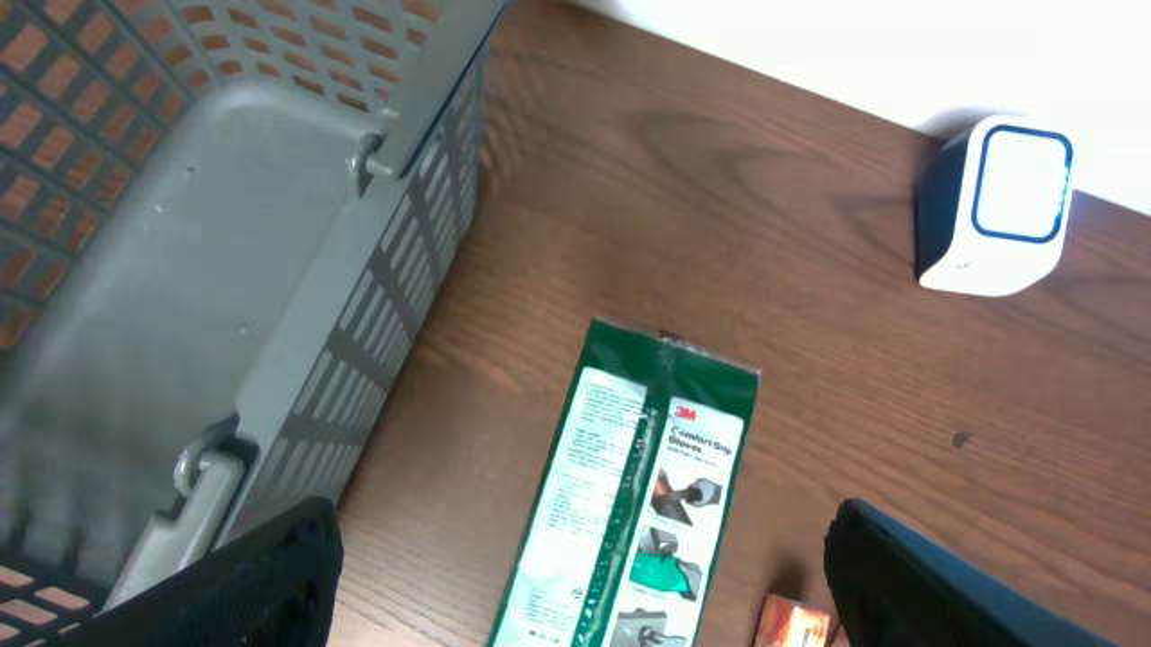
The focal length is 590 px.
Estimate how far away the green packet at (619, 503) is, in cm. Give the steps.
Physical size ≈ 13.5 cm
Edge pixels: (543, 480), (722, 535)
Size in pixels = √((722 − 543)² + (535 − 480)²) = 187 px
Distance = focal length × physical size / size in pixels = 590 × 13.5 / 187 = 42.6 cm
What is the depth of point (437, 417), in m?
0.431
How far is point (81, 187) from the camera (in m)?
0.381
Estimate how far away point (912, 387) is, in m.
0.471
